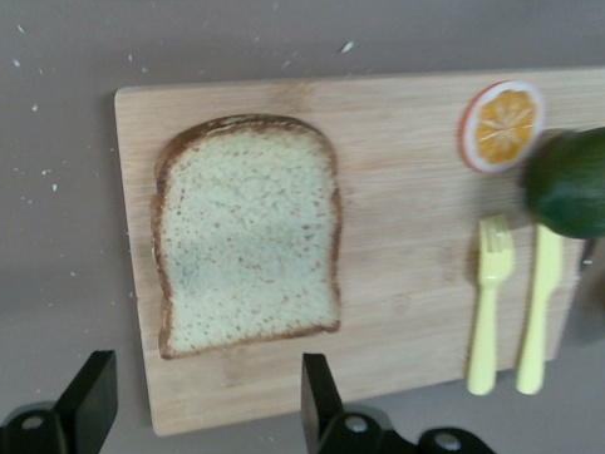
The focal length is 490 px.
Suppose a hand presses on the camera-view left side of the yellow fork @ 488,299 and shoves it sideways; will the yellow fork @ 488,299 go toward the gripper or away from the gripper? Away from the gripper.
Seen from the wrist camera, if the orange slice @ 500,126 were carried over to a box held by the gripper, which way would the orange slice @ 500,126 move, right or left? Left.
